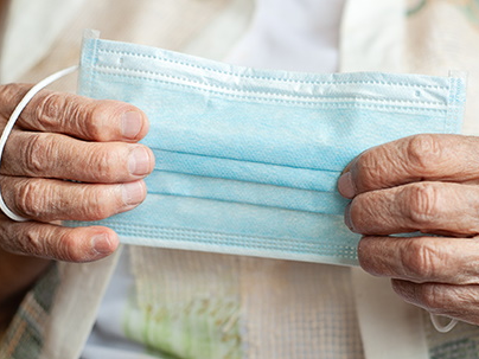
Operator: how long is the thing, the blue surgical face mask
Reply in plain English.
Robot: Somewhere around 0.172 m.
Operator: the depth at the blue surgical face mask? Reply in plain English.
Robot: 0.489 m from the camera.
